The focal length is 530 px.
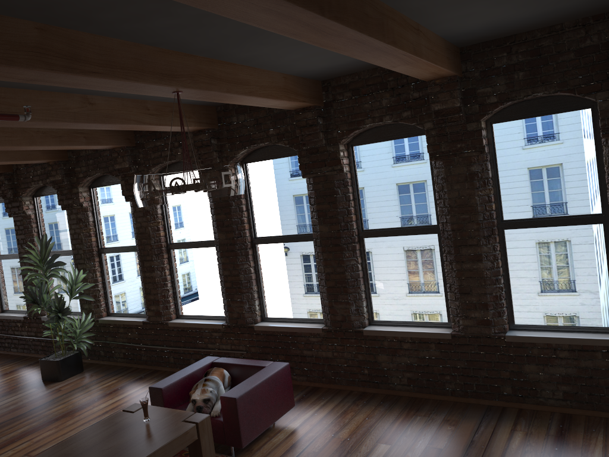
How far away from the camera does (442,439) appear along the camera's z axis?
179 inches

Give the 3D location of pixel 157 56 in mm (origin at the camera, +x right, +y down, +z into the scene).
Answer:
(-1009, -1013, 3610)

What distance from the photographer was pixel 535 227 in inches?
191

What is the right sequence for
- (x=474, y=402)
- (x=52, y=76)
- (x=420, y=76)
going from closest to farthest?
(x=52, y=76) < (x=420, y=76) < (x=474, y=402)

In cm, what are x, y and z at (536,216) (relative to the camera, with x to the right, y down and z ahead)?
(215, 11, 487)

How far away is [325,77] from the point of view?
5454mm

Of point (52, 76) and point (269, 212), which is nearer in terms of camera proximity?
point (52, 76)

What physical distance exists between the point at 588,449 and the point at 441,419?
123 centimetres

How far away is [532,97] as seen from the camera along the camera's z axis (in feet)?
15.3

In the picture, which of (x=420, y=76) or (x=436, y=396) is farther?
(x=436, y=396)

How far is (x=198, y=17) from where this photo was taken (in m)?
3.12

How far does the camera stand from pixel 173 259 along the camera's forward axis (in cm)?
728

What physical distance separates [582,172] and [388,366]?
2707mm

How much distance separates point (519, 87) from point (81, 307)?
6926 mm

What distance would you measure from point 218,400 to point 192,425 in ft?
2.34

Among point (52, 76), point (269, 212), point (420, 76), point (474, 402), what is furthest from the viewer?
point (269, 212)

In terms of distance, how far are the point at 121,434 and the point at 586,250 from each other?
4.22 meters

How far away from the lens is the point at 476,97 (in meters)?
4.81

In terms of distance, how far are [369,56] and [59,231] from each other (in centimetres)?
685

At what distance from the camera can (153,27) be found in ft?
10.5

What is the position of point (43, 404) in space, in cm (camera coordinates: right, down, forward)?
(-327, 251, 661)

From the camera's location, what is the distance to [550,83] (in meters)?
4.50

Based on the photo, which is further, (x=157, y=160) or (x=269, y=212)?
(x=157, y=160)
